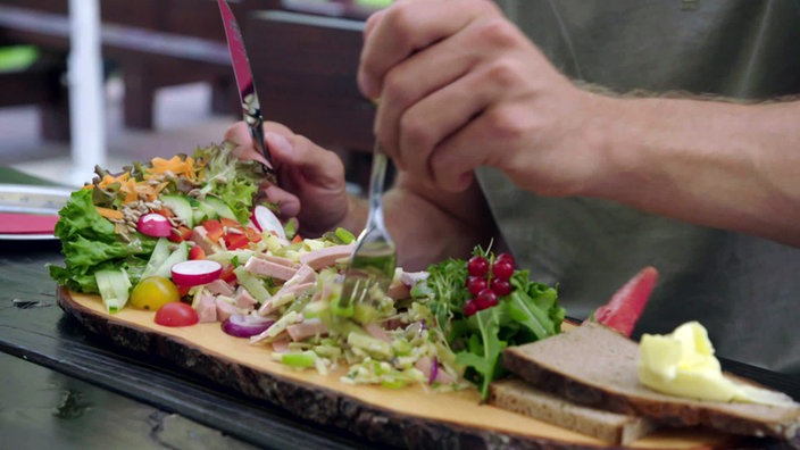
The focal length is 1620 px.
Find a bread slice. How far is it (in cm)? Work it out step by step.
Position in the image: (567, 413)
Opposite edges: (490, 390), (649, 432)
Apparent size = √((649 - 490)² + (432 - 390)²) = 164 px
Actual size ≈ 9.7 cm
Depth = focal length × actual size / apparent size = 1620 × 9.7 / 164 = 95.8 cm
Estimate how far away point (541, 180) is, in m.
1.090
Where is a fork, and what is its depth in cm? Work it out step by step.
Position in the image: (371, 247)
Opposite edges: (352, 315), (380, 144)
Apparent size = √((380 - 352)² + (315 - 144)²) = 173 px
Actual size ≈ 11.0 cm
Depth = focal length × actual size / apparent size = 1620 × 11.0 / 173 = 103.0 cm
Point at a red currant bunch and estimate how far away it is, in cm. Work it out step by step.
Position in the image: (488, 281)
Opposite edges: (467, 315), (505, 253)
Apparent size = √((505 - 467)² + (315 - 253)²) = 73 px
Actual size ≈ 4.6 cm
Depth = focal length × actual size / apparent size = 1620 × 4.6 / 73 = 102.1 cm
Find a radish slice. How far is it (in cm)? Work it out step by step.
Position in the image: (196, 272)
Opposite edges: (173, 275), (222, 268)
Apparent size = √((222 - 173)² + (275 - 268)²) = 49 px
Actual size ≈ 3.5 cm
Depth = focal length × actual size / apparent size = 1620 × 3.5 / 49 = 115.7 cm
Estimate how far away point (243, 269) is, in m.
1.146
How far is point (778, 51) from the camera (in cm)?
135.0
